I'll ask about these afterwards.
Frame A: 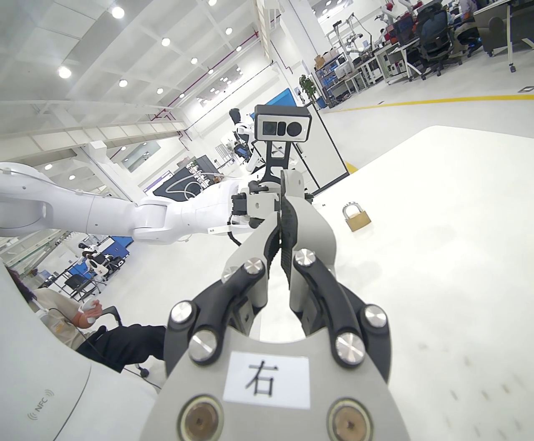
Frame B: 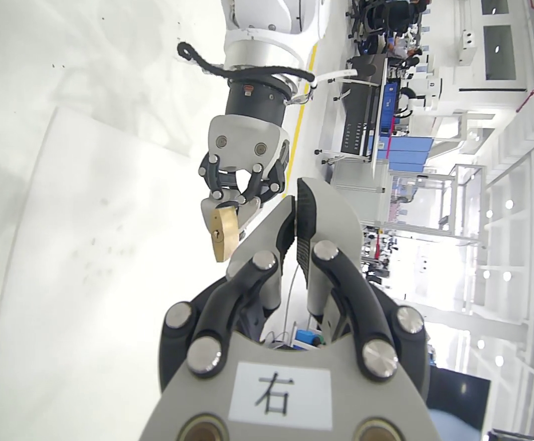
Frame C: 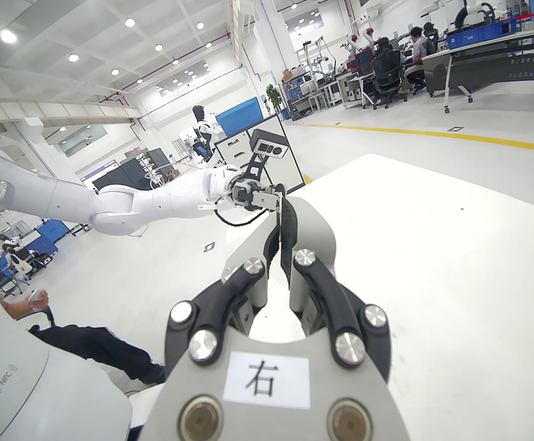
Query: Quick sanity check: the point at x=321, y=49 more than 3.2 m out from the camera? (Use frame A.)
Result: Yes
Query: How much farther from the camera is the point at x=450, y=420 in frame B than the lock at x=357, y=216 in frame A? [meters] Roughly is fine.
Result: 1.0 m
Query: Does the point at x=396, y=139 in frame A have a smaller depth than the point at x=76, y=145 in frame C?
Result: Yes
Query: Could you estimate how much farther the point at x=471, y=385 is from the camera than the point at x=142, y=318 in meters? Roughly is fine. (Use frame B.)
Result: About 1.1 m
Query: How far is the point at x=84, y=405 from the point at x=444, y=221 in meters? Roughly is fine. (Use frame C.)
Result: About 0.7 m
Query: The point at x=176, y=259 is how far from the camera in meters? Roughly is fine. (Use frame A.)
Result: About 3.8 m
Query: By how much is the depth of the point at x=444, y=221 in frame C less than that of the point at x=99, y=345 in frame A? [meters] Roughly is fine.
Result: 0.6 m
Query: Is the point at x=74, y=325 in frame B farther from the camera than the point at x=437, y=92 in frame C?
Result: No
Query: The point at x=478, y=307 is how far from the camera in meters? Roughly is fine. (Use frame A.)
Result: About 0.2 m
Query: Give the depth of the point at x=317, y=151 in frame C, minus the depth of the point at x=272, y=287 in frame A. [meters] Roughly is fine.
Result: 3.0 m
